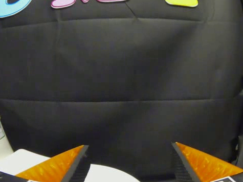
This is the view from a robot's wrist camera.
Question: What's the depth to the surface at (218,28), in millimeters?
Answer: 620 millimeters

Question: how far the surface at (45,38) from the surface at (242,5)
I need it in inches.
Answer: 38.7 inches

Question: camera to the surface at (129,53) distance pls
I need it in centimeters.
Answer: 64.4 centimeters

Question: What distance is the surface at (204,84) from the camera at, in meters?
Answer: 0.656 meters

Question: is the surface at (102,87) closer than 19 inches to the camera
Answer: no

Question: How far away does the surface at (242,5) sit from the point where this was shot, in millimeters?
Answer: 584 millimeters

